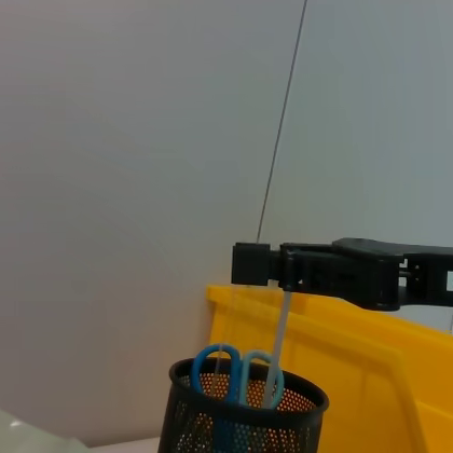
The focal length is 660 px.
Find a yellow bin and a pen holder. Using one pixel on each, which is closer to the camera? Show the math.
Yellow bin: pixel (398, 390), depth ≈ 41.2 cm
Pen holder: pixel (202, 423), depth ≈ 30.3 cm
Comparison: 30.3 < 41.2
Answer: pen holder
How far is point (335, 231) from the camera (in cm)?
65.9
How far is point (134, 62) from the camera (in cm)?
45.7
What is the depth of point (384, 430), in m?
0.418
